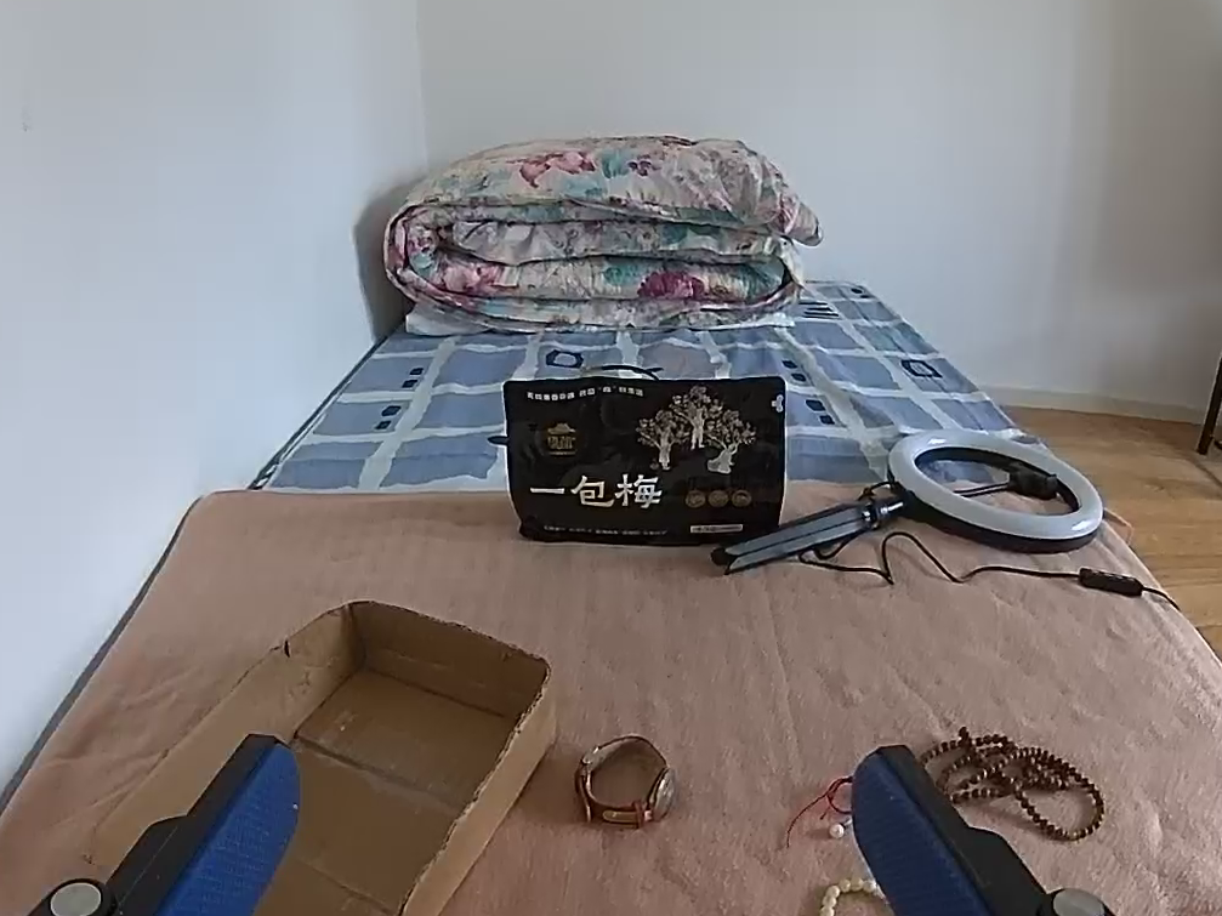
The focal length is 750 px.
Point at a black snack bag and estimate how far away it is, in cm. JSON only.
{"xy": [647, 476], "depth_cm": 63.1}
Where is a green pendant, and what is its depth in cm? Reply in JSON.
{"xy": [822, 804], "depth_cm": 41.4}
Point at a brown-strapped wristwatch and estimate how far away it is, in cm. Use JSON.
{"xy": [627, 781], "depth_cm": 44.1}
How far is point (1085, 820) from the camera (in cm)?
37.0
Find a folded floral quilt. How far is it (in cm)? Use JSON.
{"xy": [595, 233], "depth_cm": 118.7}
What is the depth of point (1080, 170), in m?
1.405
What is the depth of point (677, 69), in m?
1.414
